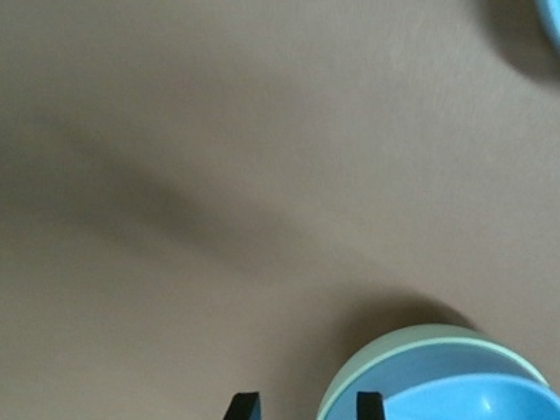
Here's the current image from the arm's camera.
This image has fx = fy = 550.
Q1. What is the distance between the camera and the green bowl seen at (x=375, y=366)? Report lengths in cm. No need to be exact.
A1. 26cm

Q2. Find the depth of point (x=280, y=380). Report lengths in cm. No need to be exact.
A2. 33cm

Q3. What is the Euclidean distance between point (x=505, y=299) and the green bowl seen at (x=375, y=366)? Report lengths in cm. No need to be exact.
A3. 10cm

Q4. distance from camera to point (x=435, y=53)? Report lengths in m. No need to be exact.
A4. 0.27m

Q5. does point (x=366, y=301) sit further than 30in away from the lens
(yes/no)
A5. No

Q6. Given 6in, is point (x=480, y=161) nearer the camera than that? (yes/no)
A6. No

